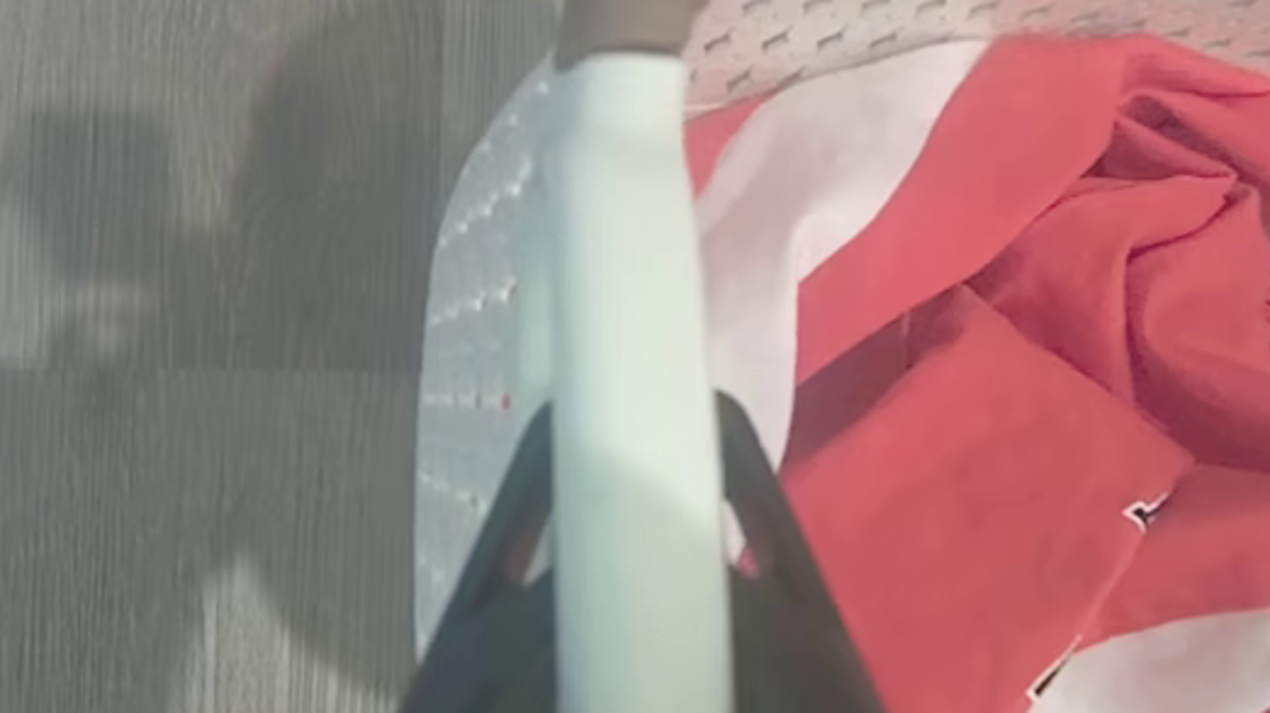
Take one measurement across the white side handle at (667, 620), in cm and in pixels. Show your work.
Actual size ≈ 1.0 cm
Edge pixels: (555, 621), (728, 620)
Size in the image = √((728 - 555)² + (621 - 620)²) = 173 px
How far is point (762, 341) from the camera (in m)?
0.19
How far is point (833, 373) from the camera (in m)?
0.20
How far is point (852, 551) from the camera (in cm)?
18.7
